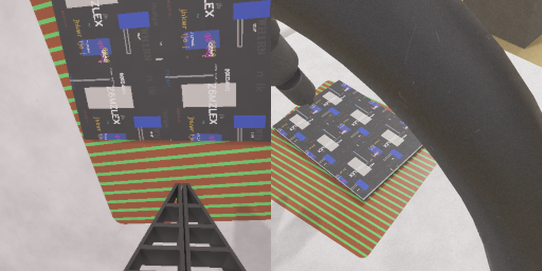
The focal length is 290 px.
[INFO] point-to-point distance the spot at pixel (56, 112)–the book at pixel (254, 5): 0.194 m
[INFO] line length the spot at pixel (126, 221) to the spot at pixel (114, 110): 0.136 m
[INFO] depth reading for the spot at pixel (156, 96): 0.233 m
[INFO] depth excess of the spot at pixel (123, 206) over the book at pixel (254, 5): 0.136 m
[INFO] sensor-to-spot at pixel (118, 76) distance: 0.234 m
